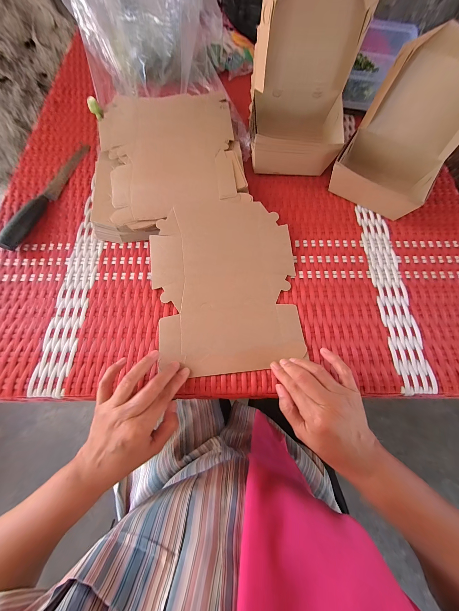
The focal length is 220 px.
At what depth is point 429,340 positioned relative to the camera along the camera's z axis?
0.986ft

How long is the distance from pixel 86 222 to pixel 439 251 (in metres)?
0.58

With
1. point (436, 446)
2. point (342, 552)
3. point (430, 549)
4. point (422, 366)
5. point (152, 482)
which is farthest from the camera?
point (436, 446)

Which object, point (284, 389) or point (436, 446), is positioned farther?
point (436, 446)

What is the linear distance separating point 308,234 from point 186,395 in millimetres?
310

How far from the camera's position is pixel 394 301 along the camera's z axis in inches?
12.73

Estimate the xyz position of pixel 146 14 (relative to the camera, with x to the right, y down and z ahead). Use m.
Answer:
(-0.161, -0.563, 0.424)

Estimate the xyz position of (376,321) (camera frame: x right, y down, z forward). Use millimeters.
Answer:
(209, 23, 312)

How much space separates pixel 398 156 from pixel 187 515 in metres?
0.56

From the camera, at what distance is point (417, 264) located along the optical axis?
1.126 ft

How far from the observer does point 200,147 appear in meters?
0.39

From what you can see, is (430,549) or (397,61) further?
(397,61)

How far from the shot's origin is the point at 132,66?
46.7 cm

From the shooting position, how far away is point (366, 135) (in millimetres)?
356

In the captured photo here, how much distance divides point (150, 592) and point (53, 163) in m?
0.62

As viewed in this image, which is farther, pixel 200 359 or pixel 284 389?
pixel 200 359

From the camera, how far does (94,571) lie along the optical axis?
0.17 metres

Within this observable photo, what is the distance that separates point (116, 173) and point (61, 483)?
1.428 ft

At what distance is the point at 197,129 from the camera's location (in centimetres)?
40.2

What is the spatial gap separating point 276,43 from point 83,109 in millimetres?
427

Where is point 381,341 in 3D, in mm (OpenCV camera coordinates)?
(210, 50, 303)

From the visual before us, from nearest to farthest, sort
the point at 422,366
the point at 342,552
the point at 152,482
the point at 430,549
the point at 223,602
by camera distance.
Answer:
the point at 223,602, the point at 342,552, the point at 430,549, the point at 422,366, the point at 152,482

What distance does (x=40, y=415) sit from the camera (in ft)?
3.01
